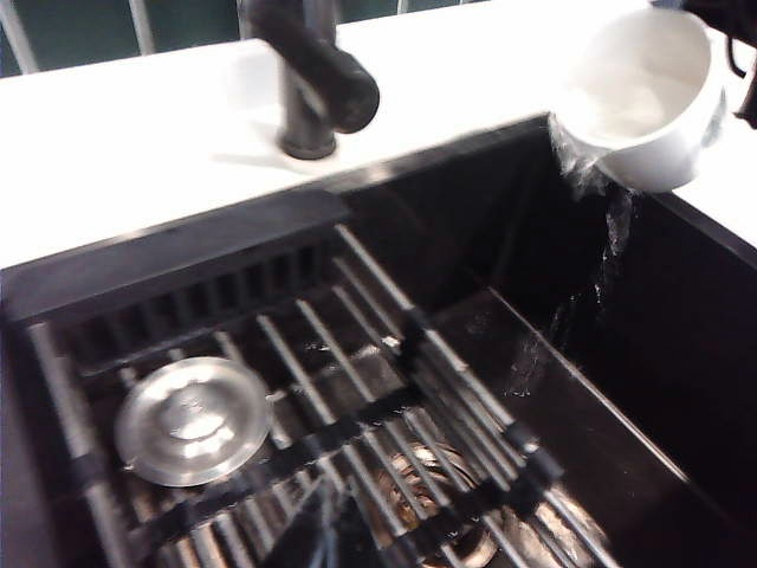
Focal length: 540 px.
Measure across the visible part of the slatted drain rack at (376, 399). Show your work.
True span: about 19.9 cm
Edge pixels: (96, 520), (489, 391)
Apparent span = sqrt((489 - 96)^2 + (520 - 391)^2) = 414 px
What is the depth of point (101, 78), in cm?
37.7
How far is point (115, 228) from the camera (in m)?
0.35
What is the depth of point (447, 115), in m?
0.50
